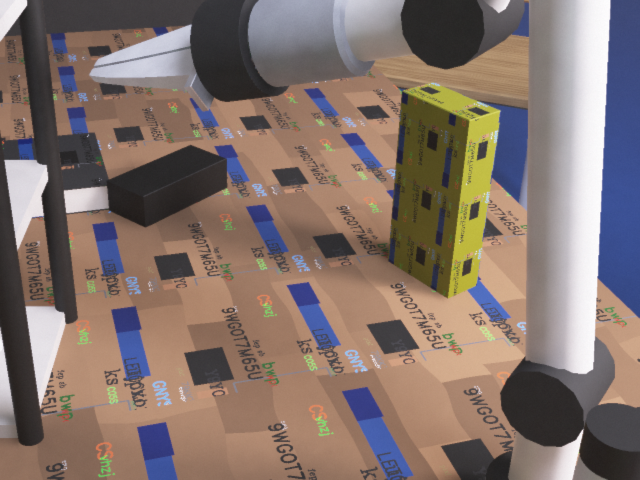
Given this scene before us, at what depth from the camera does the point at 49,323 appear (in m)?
0.814

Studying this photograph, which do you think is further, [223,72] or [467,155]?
[467,155]

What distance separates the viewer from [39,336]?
2.616 ft

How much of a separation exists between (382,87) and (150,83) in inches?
29.03

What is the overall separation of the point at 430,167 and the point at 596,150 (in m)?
0.347

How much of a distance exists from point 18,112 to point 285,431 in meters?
0.712

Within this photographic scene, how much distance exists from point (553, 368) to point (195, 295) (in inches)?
15.96

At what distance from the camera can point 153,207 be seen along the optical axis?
98.8cm

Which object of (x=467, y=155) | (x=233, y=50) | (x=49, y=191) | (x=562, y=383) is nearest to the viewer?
(x=562, y=383)

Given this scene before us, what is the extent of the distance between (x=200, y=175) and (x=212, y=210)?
4.0 centimetres

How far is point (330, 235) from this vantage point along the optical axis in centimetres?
99.0

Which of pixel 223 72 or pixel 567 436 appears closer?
pixel 567 436

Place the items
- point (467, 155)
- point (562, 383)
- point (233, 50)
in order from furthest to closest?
point (467, 155), point (233, 50), point (562, 383)

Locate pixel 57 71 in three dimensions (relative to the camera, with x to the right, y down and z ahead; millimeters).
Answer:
(-383, -246, 1383)

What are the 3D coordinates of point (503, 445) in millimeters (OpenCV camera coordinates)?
(139, 156, 719)

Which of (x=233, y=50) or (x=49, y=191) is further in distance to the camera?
(x=49, y=191)

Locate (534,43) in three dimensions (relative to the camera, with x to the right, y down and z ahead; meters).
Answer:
(0.113, -0.103, 0.498)

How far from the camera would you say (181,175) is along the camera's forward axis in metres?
1.016

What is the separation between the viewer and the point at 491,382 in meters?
0.785

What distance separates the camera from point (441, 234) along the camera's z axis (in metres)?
0.872

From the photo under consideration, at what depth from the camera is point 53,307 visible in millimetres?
835

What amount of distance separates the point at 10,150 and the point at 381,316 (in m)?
0.488

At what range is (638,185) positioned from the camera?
2.688m
